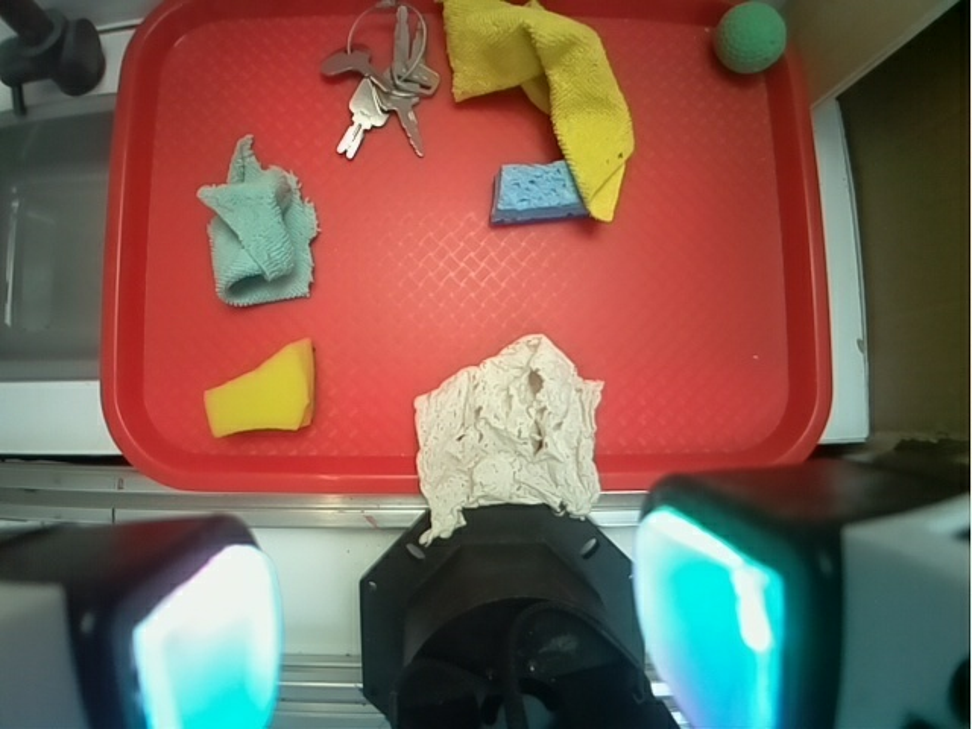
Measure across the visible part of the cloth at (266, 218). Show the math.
Physical size ~ 6.1 cm
Endpoints: (209, 230), (313, 209)
Size in pixels = sqrt((313 - 209)**2 + (230 - 209)**2) = 106 px
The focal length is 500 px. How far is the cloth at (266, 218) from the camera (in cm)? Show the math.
Depth = focal length * physical size / size in pixels = 500 * 6.1 / 106 = 28.8 cm
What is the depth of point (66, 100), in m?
0.302
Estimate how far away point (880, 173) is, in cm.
30.4
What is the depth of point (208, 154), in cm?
29.8
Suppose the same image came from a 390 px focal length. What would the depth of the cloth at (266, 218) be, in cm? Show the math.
Depth = focal length * physical size / size in pixels = 390 * 6.1 / 106 = 22.4 cm
